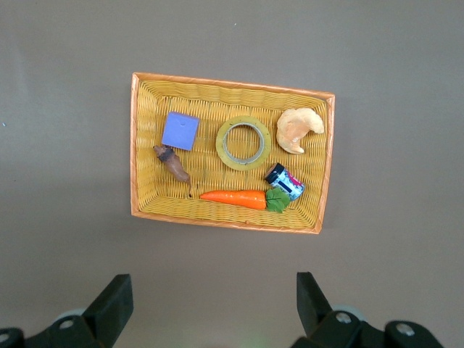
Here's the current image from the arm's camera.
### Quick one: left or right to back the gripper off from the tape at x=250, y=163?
left

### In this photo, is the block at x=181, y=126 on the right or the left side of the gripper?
left

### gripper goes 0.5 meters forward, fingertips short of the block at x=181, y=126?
no

